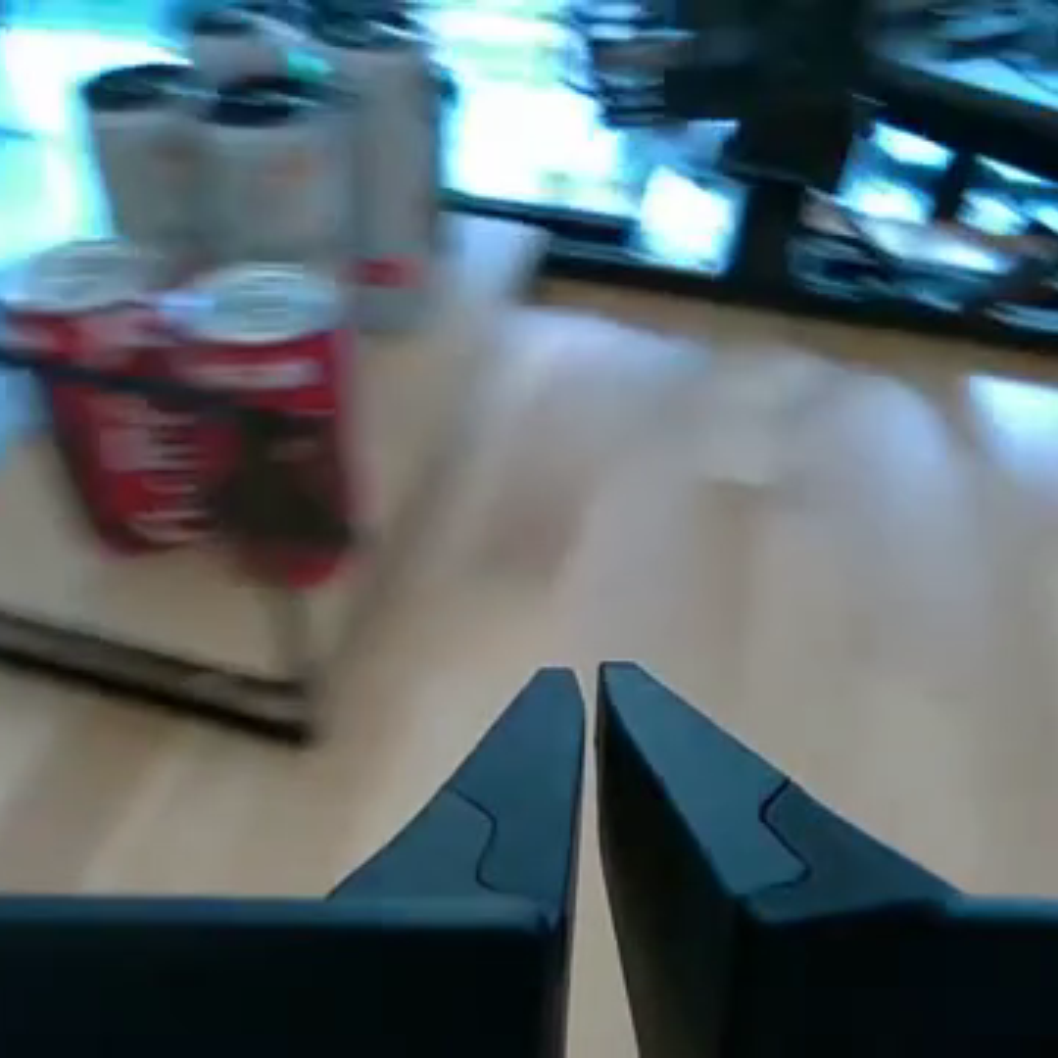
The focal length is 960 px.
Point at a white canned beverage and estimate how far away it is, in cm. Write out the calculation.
Position in the image: (271, 119)
Endpoints: (204, 176), (345, 176)
Apparent size = 345 − 204 = 141 px
True size ≈ 5.9 cm
Distance = focal length × true size / apparent size = 960 × 5.9 / 141 = 40.2 cm
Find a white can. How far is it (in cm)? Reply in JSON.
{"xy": [380, 69], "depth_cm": 44.4}
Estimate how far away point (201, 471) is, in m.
0.38
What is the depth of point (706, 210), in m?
0.72
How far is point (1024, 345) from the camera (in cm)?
62.2
